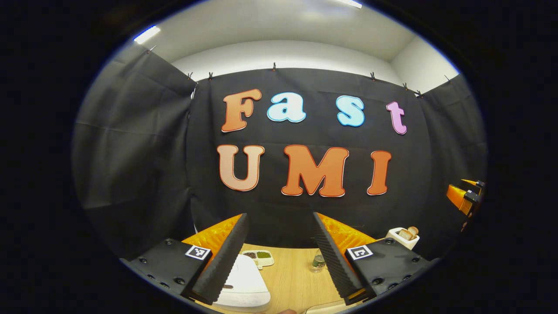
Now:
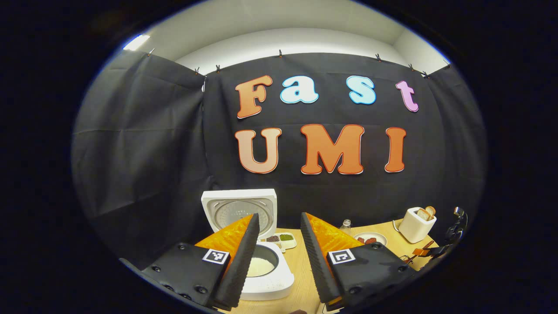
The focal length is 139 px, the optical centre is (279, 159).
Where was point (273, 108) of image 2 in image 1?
[258, 124]
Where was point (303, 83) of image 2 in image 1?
[292, 100]
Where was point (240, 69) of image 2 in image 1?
[232, 80]
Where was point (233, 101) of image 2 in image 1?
[220, 113]
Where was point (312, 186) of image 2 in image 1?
[291, 206]
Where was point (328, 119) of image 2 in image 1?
[313, 140]
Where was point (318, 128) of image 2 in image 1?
[302, 149]
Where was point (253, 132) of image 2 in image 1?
[235, 148]
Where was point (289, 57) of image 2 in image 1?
[282, 71]
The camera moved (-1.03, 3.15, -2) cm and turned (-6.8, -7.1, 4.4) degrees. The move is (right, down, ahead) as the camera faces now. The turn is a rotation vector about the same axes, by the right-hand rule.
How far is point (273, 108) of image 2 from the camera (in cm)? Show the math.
In image 1: (258, 124)
Lens distortion: too large to triangulate
Depth ~ 80.4 cm
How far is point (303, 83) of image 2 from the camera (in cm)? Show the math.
In image 1: (292, 100)
Lens distortion: too large to triangulate
Depth ~ 73.5 cm
